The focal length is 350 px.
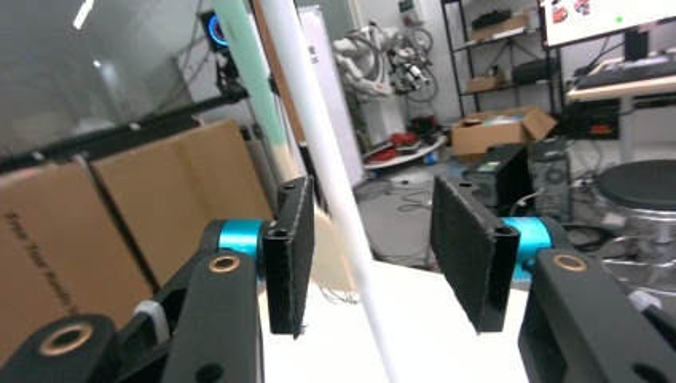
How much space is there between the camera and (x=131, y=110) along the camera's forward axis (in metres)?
2.50

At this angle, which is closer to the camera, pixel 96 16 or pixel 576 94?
pixel 576 94

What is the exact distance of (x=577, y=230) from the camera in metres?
1.54

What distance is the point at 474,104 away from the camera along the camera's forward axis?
3.10 m

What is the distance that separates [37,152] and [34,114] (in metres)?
1.68

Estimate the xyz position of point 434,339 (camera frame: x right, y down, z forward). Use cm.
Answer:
(12.0, 18.5, 43.0)

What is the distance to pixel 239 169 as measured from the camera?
2.09 metres

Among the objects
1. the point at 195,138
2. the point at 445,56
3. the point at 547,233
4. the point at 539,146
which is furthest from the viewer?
the point at 445,56

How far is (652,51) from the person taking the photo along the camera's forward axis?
1341 mm

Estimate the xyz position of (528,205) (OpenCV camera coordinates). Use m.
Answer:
(0.913, 0.070, 1.656)

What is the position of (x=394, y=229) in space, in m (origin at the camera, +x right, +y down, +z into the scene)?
(0.342, 0.235, 2.115)

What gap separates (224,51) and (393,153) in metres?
2.02

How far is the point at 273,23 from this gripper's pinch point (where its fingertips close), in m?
0.14

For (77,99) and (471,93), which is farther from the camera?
(471,93)

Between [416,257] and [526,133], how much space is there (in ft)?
4.24

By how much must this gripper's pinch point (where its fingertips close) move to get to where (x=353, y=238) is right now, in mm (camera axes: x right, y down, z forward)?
(1, 26, 122)

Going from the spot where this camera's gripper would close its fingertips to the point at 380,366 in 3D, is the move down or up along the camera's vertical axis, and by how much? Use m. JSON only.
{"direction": "down", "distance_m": 0.200}

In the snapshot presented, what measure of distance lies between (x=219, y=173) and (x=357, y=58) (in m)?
1.60

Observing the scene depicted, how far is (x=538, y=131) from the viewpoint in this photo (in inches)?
94.03

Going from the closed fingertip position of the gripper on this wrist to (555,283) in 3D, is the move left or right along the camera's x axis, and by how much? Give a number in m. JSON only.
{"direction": "right", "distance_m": 0.028}

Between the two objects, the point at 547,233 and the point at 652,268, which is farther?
the point at 652,268

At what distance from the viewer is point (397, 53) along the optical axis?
302.5 centimetres

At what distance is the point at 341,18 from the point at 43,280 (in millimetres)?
3114

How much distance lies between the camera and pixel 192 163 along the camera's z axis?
1.89m

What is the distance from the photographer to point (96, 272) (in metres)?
1.61

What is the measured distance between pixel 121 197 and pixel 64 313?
0.56 m

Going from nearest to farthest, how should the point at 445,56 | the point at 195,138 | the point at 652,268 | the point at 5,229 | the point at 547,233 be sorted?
the point at 547,233, the point at 652,268, the point at 5,229, the point at 195,138, the point at 445,56
